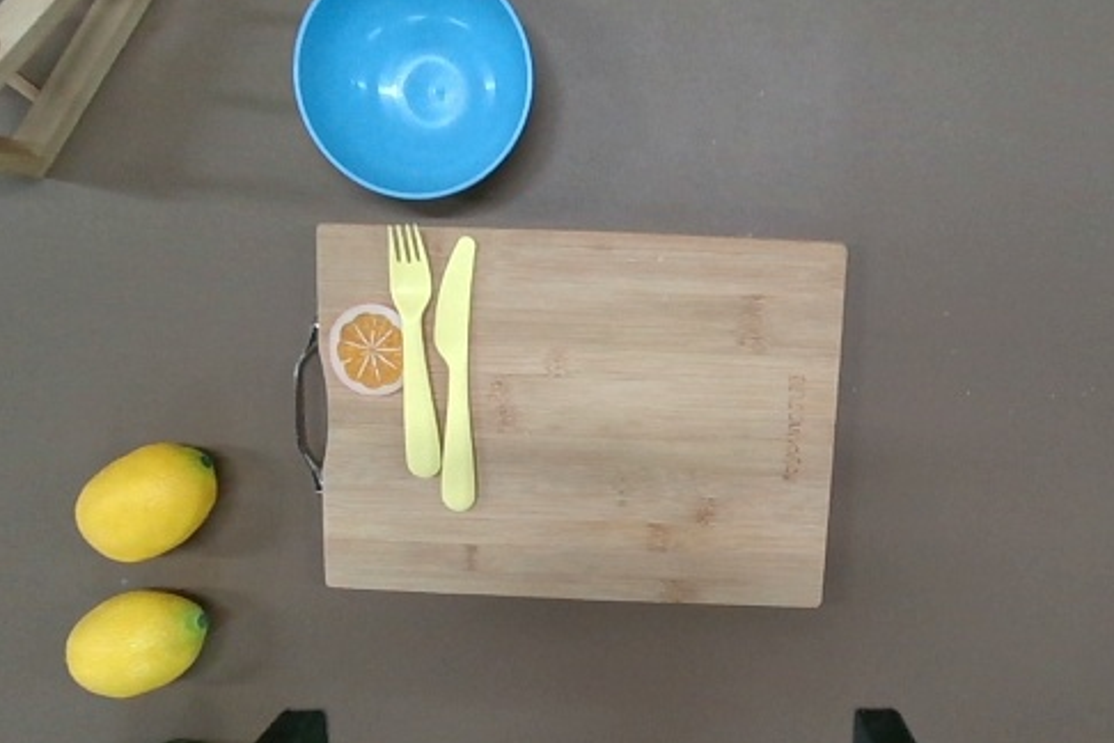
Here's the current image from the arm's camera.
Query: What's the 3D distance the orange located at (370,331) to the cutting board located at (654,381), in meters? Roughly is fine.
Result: 0.18
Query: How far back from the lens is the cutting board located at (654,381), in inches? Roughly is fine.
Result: 22
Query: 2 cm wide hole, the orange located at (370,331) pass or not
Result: no
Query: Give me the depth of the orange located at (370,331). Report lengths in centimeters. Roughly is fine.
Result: 55
